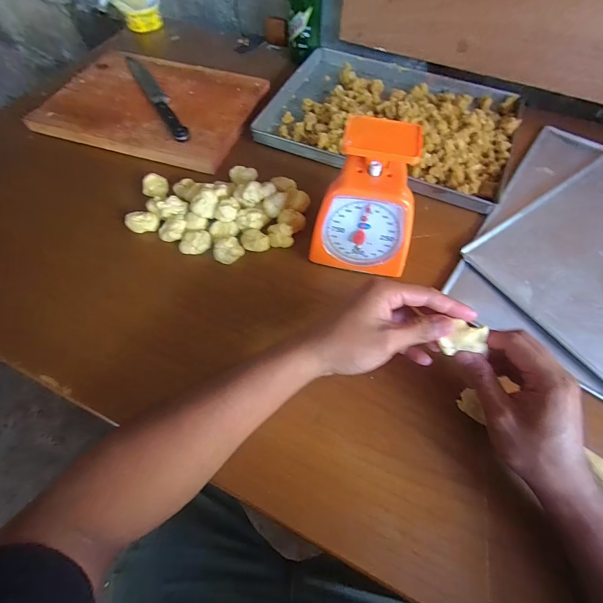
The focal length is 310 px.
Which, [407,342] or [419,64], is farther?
[419,64]

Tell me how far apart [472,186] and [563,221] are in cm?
13.8

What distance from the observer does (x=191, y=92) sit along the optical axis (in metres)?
0.591

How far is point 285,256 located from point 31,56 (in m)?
1.808

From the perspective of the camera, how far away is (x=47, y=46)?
1280 millimetres

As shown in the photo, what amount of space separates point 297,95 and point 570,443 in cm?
69.7

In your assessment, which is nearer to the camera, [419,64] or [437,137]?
[437,137]

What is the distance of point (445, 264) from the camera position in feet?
1.388

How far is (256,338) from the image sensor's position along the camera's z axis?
1.298 feet

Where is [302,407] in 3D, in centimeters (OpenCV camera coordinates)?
(0.1, 11.8, 34.6)

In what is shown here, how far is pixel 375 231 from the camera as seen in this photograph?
37.7 centimetres

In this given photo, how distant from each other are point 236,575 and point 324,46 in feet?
3.117

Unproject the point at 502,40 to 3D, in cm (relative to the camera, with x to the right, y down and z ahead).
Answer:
(34.4, -44.9, 53.7)

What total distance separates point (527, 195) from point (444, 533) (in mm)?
479

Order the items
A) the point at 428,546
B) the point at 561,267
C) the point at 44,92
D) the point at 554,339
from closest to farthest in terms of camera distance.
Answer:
the point at 428,546 → the point at 554,339 → the point at 561,267 → the point at 44,92

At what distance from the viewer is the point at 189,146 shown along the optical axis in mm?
522

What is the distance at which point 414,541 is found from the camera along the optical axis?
0.290 m

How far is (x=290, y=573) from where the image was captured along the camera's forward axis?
420mm

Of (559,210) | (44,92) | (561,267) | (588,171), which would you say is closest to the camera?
(561,267)

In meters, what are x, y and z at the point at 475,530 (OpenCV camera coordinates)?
(0.160, 0.211, 0.288)

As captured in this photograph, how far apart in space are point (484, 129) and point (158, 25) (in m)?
0.800

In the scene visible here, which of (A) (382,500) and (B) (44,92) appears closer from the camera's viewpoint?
(A) (382,500)

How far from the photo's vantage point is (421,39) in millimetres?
594
